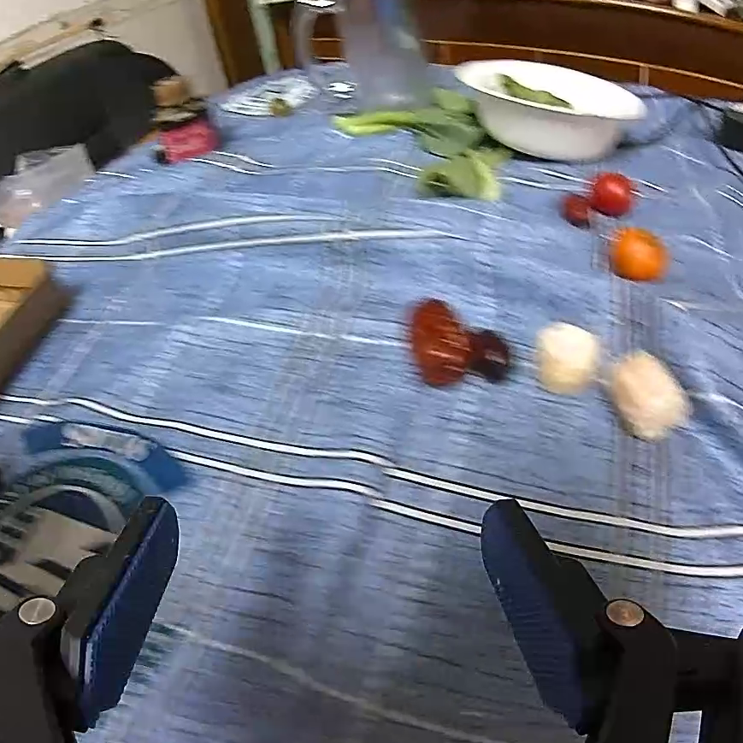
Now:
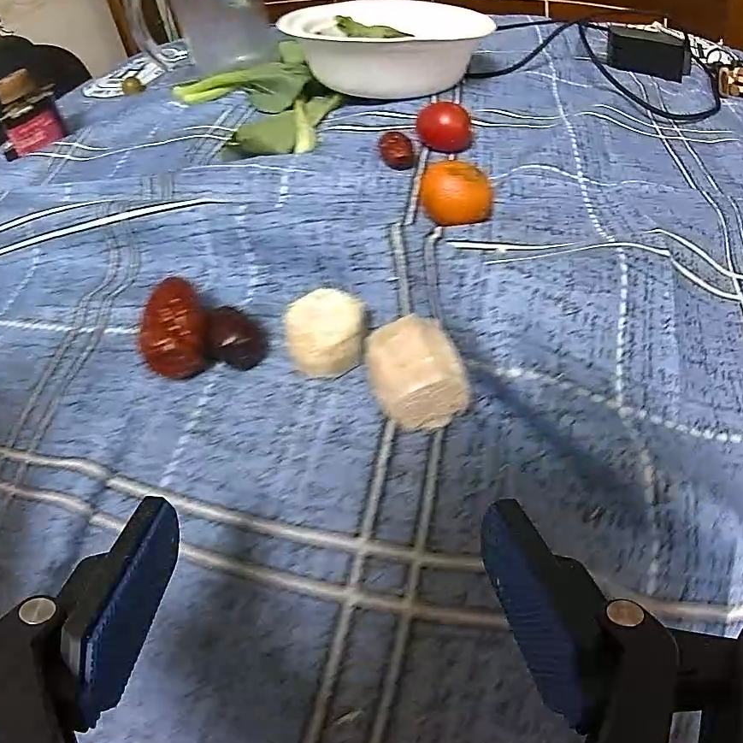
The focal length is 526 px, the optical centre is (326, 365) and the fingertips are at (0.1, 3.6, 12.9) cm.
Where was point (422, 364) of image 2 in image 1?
[661, 388]
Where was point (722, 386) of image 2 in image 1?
out of view
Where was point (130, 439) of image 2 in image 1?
[406, 436]
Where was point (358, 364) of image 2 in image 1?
[594, 386]
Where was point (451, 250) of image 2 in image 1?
[663, 303]
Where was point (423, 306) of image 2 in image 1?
[641, 345]
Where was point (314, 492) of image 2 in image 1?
[581, 484]
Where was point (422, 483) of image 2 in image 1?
[656, 477]
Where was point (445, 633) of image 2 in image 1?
[687, 583]
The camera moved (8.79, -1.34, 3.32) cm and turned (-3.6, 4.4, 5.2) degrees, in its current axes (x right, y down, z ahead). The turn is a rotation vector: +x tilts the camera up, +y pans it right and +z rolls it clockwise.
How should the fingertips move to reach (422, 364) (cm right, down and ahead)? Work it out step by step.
Match in image 1: (661, 388)
Lens distortion: too large to triangulate
Depth by eye ≈ 14.9 cm
Right of the camera = (x - centre x) × depth / focal length = (422 - 326) × 14.9 / 526 = 2.7 cm
Down from the camera = (y - centre y) × depth / focal length = (364 - 365) × 14.9 / 526 = 0.0 cm
From the fingertips = (right, down, depth) - fingertips = (2.7, 0.0, 14.9) - (0.1, 3.6, 12.9) = (2.6, -3.6, 2.0) cm
Between the fingers? no
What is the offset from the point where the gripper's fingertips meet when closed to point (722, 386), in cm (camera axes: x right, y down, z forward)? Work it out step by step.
Match in image 1: out of view, so can't triangulate
Depth by eye ≈ 14.5 cm
Right of the camera ≈ 13.8 cm
Down from the camera ≈ 0.7 cm
From the fingertips = (right, down, depth) - fingertips = (13.8, 0.7, 14.5) - (0.1, 3.6, 12.9) = (13.7, -2.9, 1.6) cm
Between the fingers? no
